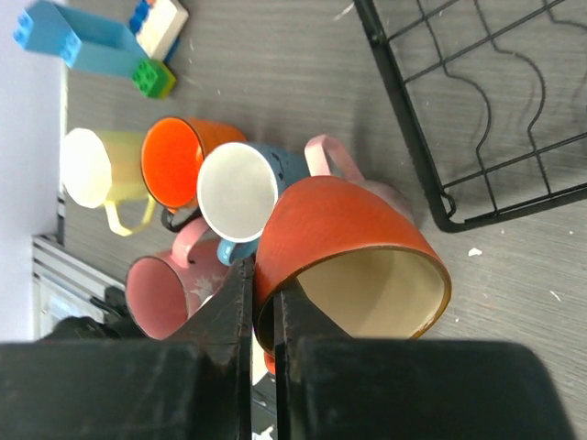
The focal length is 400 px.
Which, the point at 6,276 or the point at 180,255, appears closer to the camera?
the point at 180,255

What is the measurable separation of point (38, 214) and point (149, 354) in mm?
785

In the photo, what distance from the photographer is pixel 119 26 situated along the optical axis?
1.493 feet

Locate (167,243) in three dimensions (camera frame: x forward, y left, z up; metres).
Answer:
(0.520, 0.168, -0.031)

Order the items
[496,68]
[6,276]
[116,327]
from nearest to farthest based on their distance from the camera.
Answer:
1. [496,68]
2. [116,327]
3. [6,276]

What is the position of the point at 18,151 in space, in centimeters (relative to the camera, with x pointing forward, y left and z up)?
(62.2, 44.8, 11.2)

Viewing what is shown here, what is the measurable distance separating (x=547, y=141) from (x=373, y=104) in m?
0.14

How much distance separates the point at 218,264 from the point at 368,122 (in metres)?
0.20

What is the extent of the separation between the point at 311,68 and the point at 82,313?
1.765ft

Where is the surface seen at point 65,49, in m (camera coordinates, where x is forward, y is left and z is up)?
(0.381, 0.226, 0.170)

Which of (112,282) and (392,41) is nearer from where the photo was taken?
(392,41)

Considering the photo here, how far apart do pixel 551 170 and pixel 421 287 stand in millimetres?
212

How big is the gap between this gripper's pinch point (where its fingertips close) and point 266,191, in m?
0.18

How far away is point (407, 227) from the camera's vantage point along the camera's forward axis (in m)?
0.12

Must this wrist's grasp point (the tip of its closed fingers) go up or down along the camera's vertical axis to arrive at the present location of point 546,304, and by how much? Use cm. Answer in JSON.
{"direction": "down", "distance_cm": 4.8}

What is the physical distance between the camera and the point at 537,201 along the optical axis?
0.30 metres

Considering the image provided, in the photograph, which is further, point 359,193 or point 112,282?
point 112,282

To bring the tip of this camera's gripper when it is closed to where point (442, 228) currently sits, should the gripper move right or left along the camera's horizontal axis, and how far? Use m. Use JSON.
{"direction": "right", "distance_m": 0.113}

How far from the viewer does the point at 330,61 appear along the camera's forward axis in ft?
1.23

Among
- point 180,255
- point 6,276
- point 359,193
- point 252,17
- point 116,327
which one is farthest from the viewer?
point 6,276

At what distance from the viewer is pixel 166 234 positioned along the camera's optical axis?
51.7cm

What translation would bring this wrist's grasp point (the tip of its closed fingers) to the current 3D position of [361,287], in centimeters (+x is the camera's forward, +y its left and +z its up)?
(0.8, -3.7, -0.7)

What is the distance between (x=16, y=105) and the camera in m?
0.60

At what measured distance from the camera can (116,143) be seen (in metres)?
0.40

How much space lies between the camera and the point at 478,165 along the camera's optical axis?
328mm

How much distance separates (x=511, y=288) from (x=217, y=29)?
0.38 meters

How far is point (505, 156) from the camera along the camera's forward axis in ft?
1.03
